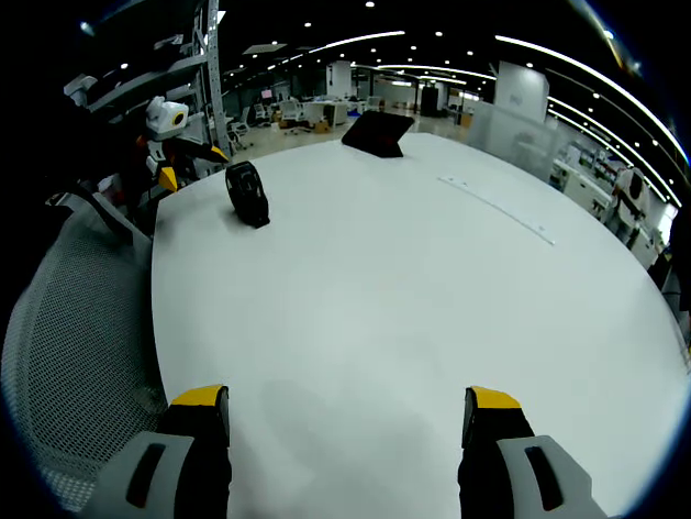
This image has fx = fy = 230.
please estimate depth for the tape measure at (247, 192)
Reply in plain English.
About 31.2 cm from the camera.
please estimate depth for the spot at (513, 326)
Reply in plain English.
About 19.2 cm from the camera.
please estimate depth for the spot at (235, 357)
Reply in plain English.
About 17.2 cm from the camera.
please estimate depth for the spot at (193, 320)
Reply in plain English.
About 19.8 cm from the camera.
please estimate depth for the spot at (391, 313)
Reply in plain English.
About 20.9 cm from the camera.
